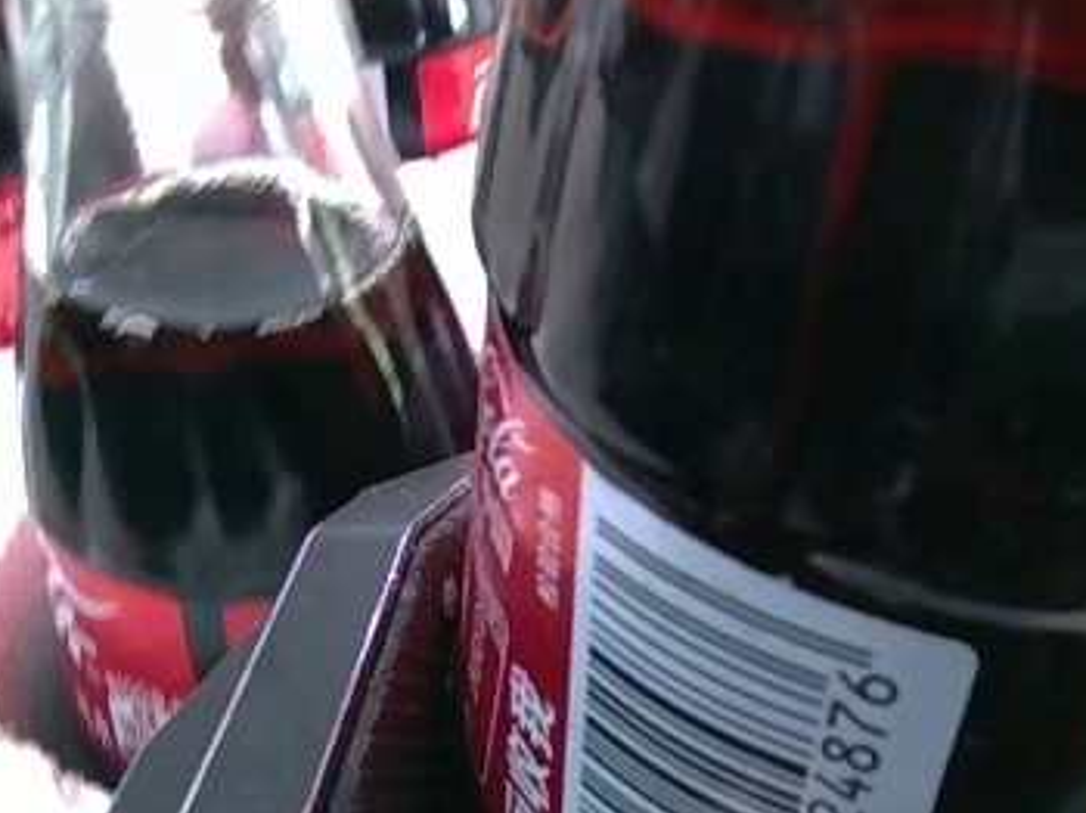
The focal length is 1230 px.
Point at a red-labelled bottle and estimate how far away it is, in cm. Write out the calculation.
Location: (243, 352)
Edges: (26, 253), (405, 206)
Size in the image = √((405 − 26)² + (253 − 206)²) = 382 px
Actual size ≈ 3.7 cm
Depth = focal length × actual size / size in the image = 1230 × 3.7 / 382 = 11.9 cm
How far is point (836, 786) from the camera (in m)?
0.053
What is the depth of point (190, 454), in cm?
11.9
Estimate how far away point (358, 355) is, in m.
0.121
